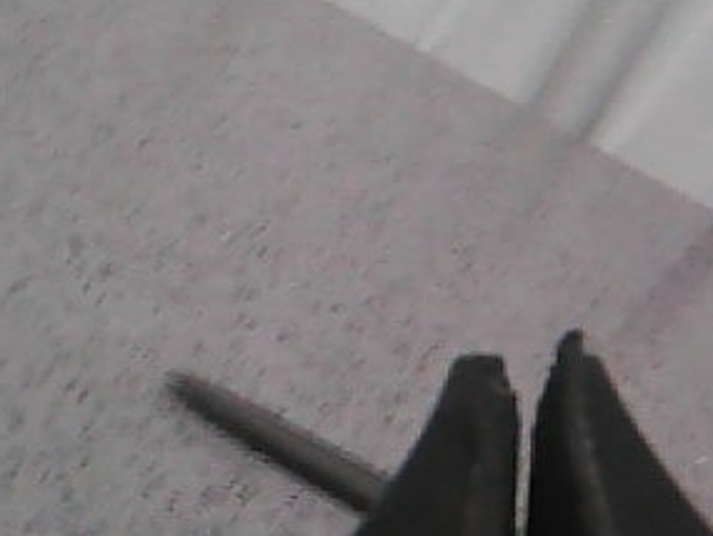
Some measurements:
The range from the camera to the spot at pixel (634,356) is 457 mm.
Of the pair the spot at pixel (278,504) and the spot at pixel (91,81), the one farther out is the spot at pixel (91,81).
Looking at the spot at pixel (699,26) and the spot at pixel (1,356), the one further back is the spot at pixel (699,26).
